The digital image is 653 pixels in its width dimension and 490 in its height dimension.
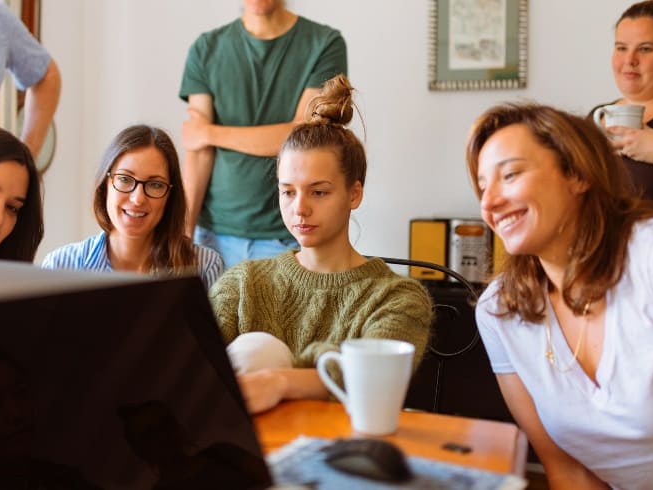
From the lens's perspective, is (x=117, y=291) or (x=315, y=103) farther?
(x=315, y=103)

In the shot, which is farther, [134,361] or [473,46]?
[473,46]

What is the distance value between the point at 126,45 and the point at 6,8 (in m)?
1.23

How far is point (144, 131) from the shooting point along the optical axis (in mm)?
1923

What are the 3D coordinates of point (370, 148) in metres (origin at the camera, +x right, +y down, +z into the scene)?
(0.18, -0.40, 3.19)

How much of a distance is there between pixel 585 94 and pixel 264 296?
77.6 inches

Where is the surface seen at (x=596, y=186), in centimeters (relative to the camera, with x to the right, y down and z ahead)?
(43, -9, 125)

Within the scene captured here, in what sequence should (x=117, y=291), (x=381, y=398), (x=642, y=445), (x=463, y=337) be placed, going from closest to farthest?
(x=117, y=291)
(x=381, y=398)
(x=642, y=445)
(x=463, y=337)

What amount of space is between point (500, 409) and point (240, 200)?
1.18 meters

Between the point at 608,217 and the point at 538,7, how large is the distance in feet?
6.54

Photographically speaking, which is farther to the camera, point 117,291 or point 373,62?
point 373,62

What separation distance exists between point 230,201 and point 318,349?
4.22ft

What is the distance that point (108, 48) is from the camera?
348 cm

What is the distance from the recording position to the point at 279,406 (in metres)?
1.05

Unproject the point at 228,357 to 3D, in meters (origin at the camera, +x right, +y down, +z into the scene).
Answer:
(-0.10, 0.11, 0.75)

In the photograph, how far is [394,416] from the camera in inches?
35.9

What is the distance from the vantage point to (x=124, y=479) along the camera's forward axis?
27.3 inches

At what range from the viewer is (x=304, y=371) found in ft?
3.60

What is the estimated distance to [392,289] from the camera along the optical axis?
1.45m

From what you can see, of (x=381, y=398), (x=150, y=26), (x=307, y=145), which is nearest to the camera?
(x=381, y=398)

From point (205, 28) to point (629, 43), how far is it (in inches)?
73.5

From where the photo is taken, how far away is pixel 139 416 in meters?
0.70

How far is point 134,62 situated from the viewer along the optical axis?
3.47m
